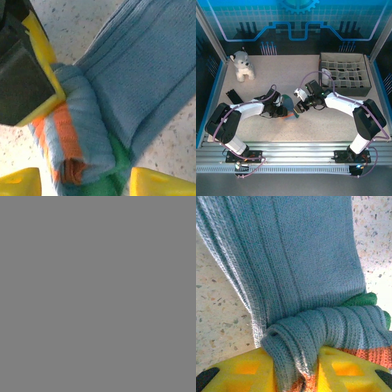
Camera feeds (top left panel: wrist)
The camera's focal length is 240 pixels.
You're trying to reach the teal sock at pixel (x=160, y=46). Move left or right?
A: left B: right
B
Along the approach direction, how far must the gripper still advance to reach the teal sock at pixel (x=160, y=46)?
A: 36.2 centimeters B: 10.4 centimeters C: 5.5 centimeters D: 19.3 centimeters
B
